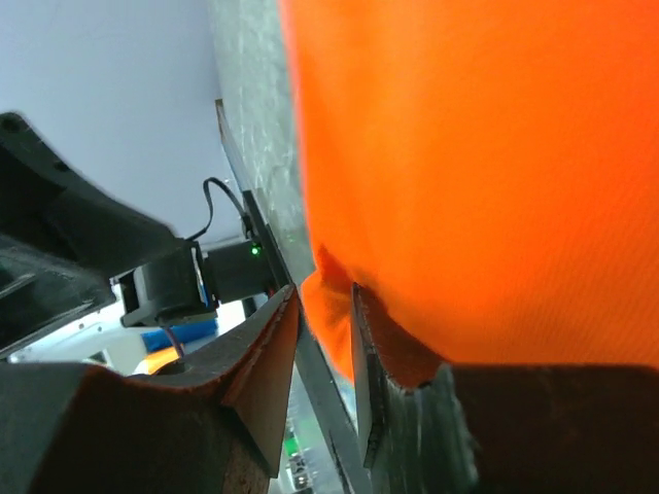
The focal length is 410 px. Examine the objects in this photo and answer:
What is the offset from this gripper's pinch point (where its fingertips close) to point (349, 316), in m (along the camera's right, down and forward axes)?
(0.010, 0.011, 0.019)

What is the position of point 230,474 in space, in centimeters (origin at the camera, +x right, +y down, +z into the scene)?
(-1.9, 4.0, 7.0)

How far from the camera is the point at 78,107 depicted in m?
0.545

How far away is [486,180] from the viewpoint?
0.315ft

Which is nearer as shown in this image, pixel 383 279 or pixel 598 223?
pixel 598 223

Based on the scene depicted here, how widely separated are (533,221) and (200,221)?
744mm

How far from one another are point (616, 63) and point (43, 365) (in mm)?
86

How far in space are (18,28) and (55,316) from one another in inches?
18.52

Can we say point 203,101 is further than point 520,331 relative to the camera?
Yes

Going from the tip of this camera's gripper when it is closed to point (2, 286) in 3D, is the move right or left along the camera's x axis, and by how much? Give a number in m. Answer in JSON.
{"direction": "left", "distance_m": 0.141}

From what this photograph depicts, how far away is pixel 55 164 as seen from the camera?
8.43 inches

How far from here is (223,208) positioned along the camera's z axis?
749mm

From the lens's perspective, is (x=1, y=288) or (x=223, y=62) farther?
(x=223, y=62)

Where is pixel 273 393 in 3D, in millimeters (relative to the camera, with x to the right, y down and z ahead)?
(-16, 37, 99)

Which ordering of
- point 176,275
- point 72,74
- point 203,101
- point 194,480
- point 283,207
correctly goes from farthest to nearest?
point 203,101 > point 72,74 > point 176,275 > point 283,207 > point 194,480

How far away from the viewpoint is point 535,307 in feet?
0.301

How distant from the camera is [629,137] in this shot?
2.55 inches

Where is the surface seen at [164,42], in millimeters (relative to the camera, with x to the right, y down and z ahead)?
(-227, -264, 523)

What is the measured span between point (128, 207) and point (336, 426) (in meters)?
0.249

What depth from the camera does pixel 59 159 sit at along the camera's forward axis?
8.57 inches

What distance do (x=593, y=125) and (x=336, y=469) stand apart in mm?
411

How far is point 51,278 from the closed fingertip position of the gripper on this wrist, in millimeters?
115

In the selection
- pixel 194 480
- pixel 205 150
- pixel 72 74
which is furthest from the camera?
pixel 205 150

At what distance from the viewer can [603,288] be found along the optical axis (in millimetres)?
76

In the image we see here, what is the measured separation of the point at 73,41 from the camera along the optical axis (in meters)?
0.490

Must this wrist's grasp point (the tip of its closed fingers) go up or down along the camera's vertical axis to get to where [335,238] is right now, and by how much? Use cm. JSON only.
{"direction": "up", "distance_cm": 2.1}

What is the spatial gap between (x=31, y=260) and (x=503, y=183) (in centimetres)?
17.8
